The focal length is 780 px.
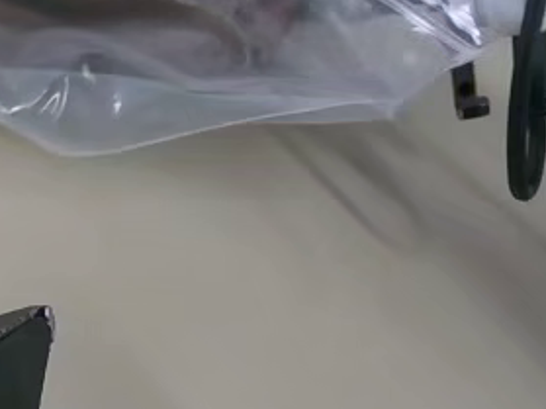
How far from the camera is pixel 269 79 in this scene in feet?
0.858

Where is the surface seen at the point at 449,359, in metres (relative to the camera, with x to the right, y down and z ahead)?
(0.053, 0.047, 0.230)

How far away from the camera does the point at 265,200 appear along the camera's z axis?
0.767 ft

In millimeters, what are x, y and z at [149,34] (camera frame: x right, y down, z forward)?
(-37, -51, 238)

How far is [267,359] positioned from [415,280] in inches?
2.96

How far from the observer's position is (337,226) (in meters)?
0.246

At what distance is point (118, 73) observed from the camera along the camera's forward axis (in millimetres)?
219

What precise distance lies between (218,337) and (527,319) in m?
0.129

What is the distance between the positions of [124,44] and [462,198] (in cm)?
14.3

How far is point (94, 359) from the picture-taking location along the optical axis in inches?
6.32

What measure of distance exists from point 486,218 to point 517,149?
4.3 cm

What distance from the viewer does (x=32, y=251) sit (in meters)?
0.172

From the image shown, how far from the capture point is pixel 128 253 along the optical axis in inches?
7.39

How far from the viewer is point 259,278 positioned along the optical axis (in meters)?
0.209

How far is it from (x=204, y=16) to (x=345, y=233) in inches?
3.22

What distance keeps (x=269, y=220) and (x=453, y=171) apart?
11.0 centimetres

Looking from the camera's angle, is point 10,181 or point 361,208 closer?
point 10,181

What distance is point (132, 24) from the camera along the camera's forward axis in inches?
9.26

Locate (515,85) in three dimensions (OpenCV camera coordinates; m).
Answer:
(0.077, -0.037, 0.254)
